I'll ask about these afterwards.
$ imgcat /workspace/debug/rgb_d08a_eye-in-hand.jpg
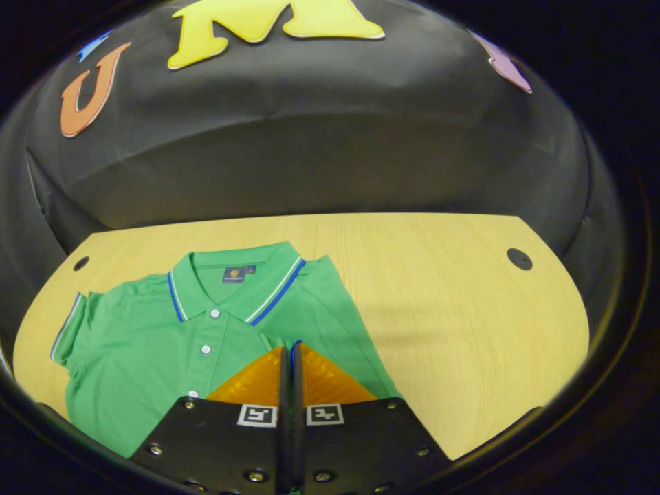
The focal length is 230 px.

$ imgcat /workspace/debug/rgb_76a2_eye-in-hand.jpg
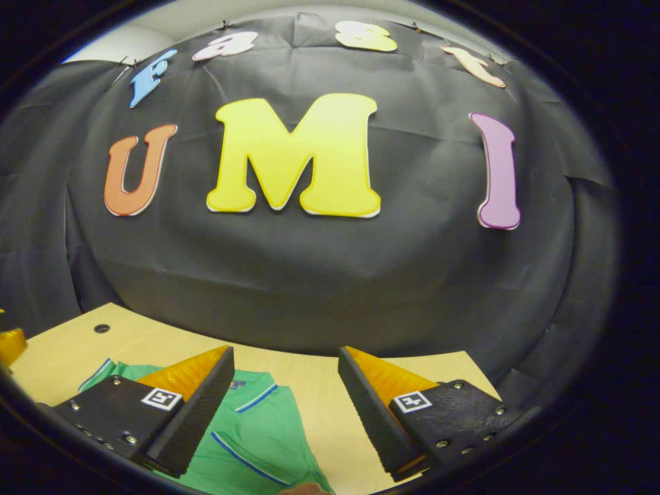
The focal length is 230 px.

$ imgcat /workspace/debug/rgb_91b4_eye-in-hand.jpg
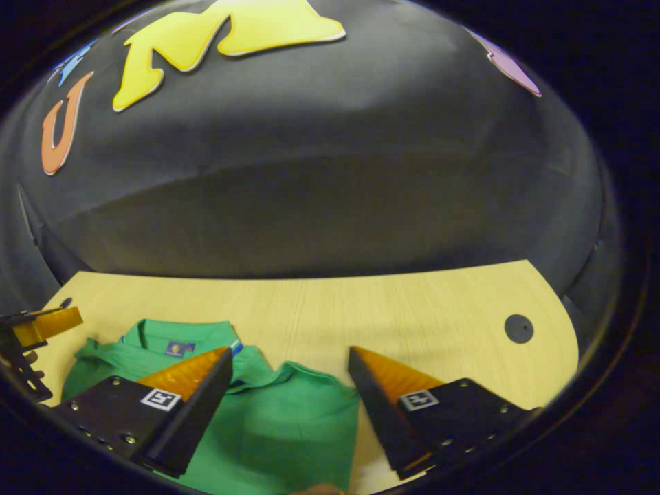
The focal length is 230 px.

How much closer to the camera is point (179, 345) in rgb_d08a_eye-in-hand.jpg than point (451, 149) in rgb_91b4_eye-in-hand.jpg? 0.050 m
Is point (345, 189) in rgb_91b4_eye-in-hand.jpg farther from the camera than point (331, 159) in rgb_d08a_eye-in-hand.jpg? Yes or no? no
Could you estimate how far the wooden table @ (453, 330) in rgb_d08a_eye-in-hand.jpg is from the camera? 0.177 m
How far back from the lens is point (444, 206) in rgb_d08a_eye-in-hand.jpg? 0.371 m
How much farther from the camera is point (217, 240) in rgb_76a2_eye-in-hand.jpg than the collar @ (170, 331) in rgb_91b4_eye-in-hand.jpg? 0.210 m
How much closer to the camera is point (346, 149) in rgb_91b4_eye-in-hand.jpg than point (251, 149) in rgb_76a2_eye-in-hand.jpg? 0.193 m
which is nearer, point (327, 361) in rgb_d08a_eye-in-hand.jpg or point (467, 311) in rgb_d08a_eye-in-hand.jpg point (327, 361) in rgb_d08a_eye-in-hand.jpg
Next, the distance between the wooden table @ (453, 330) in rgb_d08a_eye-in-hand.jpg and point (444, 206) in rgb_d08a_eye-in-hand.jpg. 0.276 m
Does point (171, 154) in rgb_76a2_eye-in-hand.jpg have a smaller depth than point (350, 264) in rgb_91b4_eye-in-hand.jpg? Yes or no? no
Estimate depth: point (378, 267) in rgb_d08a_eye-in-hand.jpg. 0.253 m
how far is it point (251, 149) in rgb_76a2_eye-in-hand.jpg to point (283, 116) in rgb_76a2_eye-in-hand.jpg 0.115 m
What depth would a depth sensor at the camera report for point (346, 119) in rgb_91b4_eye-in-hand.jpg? 0.189 m
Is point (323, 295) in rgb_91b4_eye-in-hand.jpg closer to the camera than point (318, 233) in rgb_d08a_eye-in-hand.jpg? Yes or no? yes
